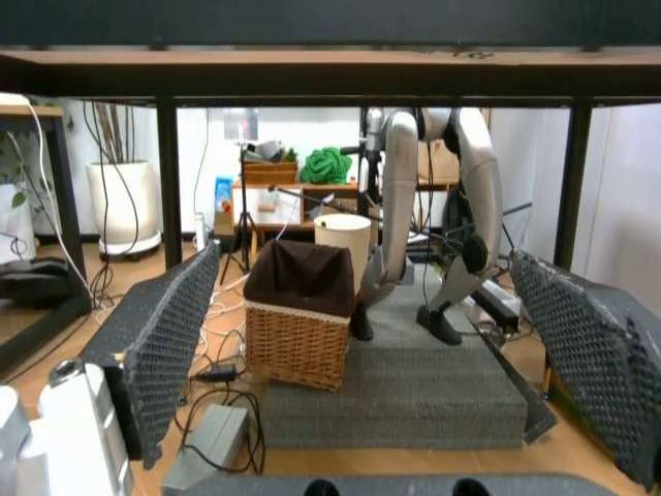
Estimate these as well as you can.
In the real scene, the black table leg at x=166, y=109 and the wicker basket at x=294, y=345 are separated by 58.6 cm, point to point.
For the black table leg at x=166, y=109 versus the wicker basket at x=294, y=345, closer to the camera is the black table leg.
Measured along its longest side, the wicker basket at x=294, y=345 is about 28.6 cm.
